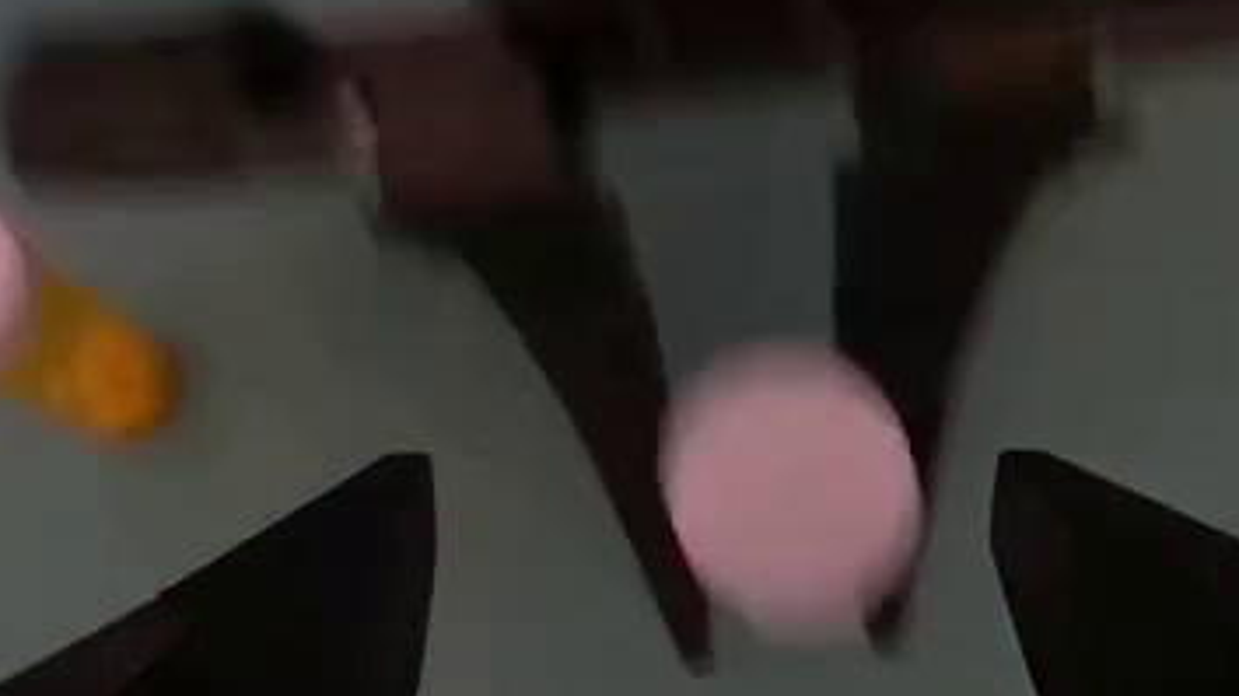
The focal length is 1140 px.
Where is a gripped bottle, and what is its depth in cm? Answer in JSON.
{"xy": [789, 498], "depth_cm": 11.7}
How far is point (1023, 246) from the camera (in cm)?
21.0
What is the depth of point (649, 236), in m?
0.21
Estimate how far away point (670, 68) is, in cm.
13.9
